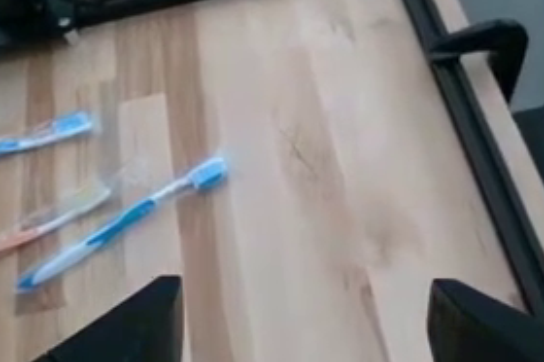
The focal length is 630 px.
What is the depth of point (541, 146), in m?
0.876
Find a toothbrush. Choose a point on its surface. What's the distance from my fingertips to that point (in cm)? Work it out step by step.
Where the fingertips would meet: at (308, 301), depth: about 10.9 cm
Toothbrush: at (204, 176), depth: about 50.0 cm
Ahead = object depth - fingertip depth = 50.0 - 10.9 = 39.1 cm
Right of the fingertips: about -4.4 cm
Down from the fingertips: about -3.3 cm
Distance = sqrt(ahead^2 + right^2 + down^2) = sqrt(39.1^2 + (-4.4)^2 + (-3.3)^2) = 39.5 cm
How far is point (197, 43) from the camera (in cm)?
58.6
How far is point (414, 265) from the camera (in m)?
0.446
